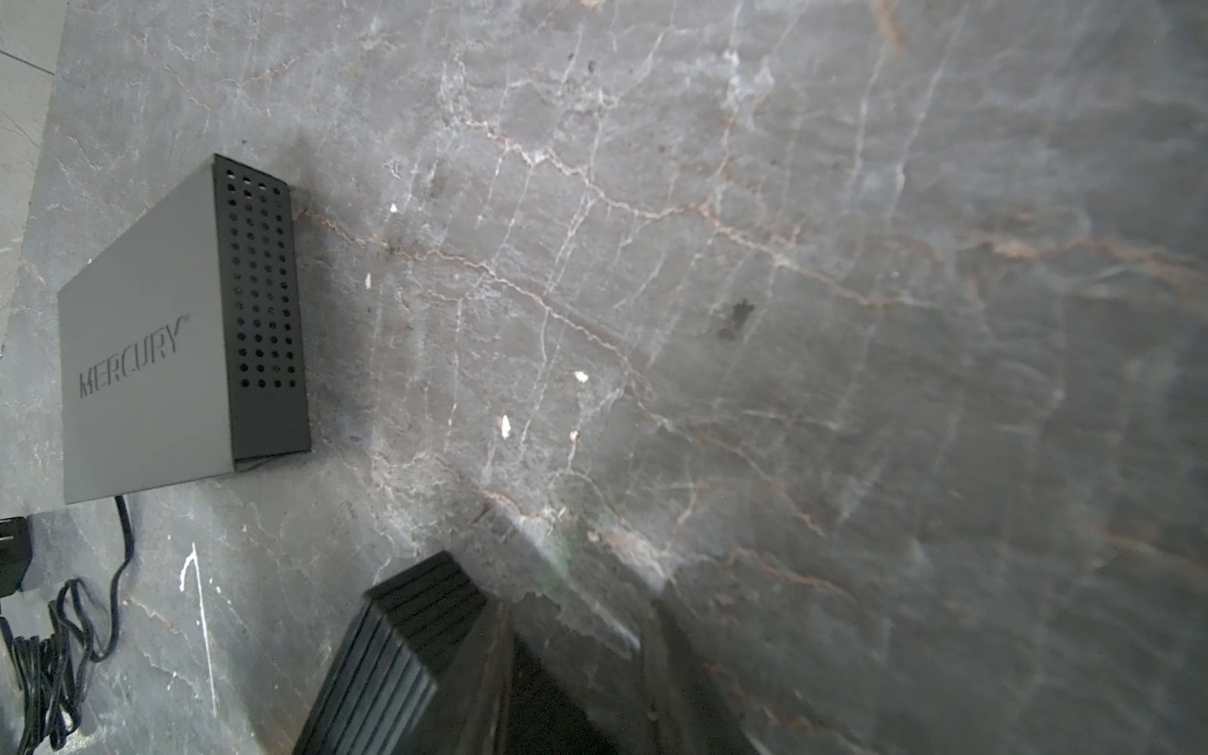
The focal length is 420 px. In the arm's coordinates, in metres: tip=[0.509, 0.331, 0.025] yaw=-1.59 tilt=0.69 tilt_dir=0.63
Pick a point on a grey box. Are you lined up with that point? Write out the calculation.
Grey box: at (178, 313)
Spot straight below the gripper: (594, 599)
Error right in the image ≈ -0.154 m
Error up in the image ≈ 0.077 m
Image right, in the arm's axes = (cos(yaw), sin(yaw)) = (cos(-1.59), sin(-1.59)) = (-0.019, -1.000)
Image up, in the arm's axes = (-sin(yaw), cos(yaw)) = (1.000, -0.019)
Move = error right × image right + error up × image up = -0.154 × (-0.019, -1.000) + 0.077 × (1.000, -0.019) = (0.080, 0.153) m
Goal = tip + move = (0.509, 0.331) + (0.080, 0.153) = (0.589, 0.484) m
Distance to move = √(0.080² + 0.153²) = 0.173 m
Lined up (within 0.02 m)? 0.173 ≥ 0.02, so no
